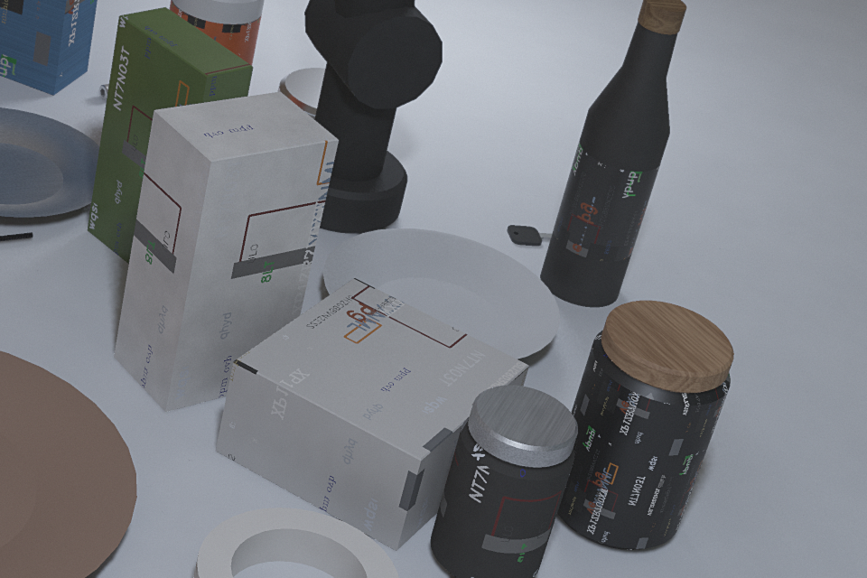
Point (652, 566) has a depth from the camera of 118.6 centimetres.
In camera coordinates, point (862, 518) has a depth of 127.7 centimetres.
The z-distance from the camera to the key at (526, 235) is 149.4 centimetres.
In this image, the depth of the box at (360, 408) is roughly 113.9 centimetres.
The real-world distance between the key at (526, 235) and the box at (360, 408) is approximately 38.9 centimetres.
